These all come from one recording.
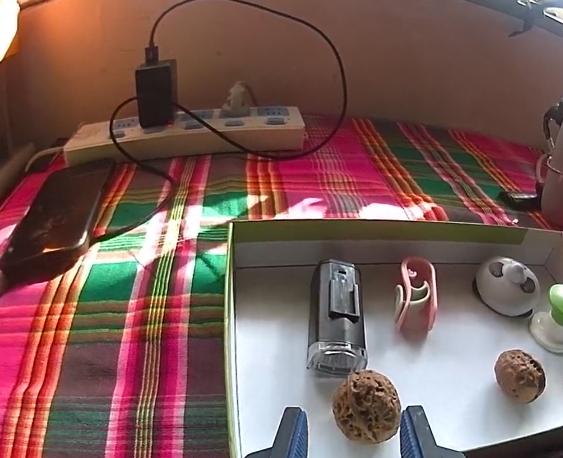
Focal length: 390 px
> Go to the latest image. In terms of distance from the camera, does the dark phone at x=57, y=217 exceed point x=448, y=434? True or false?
true
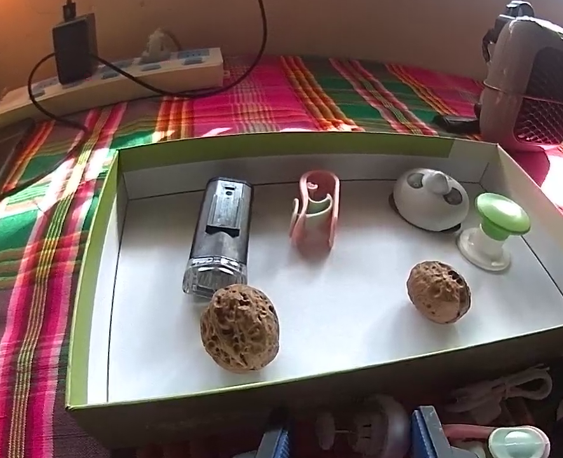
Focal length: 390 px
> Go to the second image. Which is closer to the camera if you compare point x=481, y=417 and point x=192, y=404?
point x=192, y=404
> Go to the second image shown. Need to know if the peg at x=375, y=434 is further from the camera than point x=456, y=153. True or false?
false
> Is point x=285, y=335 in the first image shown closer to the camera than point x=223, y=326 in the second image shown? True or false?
false
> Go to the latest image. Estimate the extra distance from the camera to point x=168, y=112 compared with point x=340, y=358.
17.5 centimeters
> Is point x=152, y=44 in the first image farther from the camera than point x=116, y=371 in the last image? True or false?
true
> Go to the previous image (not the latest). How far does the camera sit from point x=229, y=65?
46.4 centimeters
